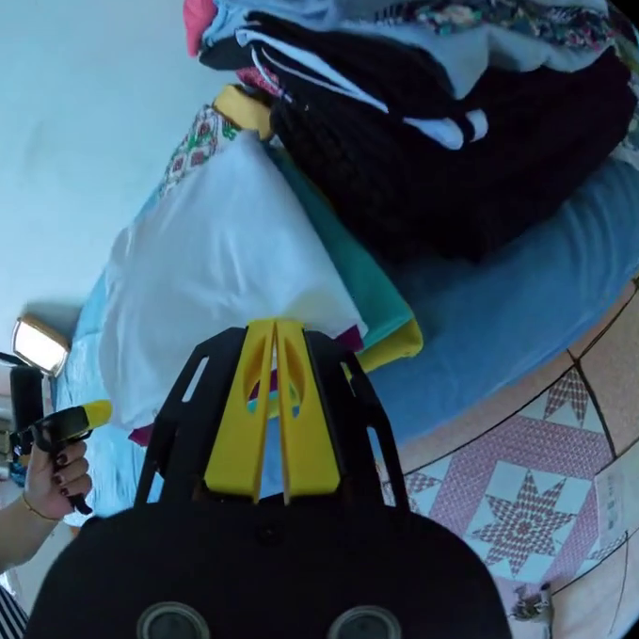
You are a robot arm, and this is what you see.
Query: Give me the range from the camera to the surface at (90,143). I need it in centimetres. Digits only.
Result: 64.6
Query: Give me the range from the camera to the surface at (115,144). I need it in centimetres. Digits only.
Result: 71.5
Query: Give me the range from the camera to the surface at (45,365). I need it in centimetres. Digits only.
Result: 119.4
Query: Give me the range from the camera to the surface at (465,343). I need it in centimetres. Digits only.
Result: 27.5
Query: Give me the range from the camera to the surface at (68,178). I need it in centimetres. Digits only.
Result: 68.4
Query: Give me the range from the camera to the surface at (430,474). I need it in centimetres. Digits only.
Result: 75.1
